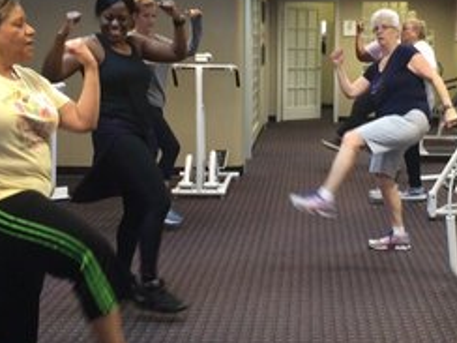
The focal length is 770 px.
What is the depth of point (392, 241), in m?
4.668
